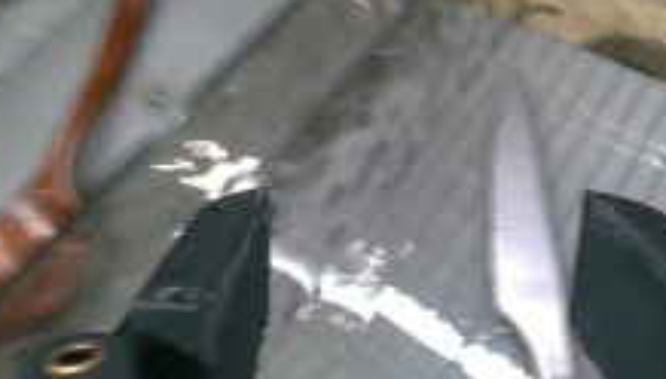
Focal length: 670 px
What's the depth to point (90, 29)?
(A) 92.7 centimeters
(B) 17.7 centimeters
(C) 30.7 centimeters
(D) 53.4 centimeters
C
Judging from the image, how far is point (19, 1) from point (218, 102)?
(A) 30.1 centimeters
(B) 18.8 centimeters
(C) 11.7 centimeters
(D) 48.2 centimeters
B
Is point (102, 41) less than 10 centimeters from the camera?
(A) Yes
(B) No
B
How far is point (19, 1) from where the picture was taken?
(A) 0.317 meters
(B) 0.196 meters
A
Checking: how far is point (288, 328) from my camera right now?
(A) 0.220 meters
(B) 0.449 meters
A
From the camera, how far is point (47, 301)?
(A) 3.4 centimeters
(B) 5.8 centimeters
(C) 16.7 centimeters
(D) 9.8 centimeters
C
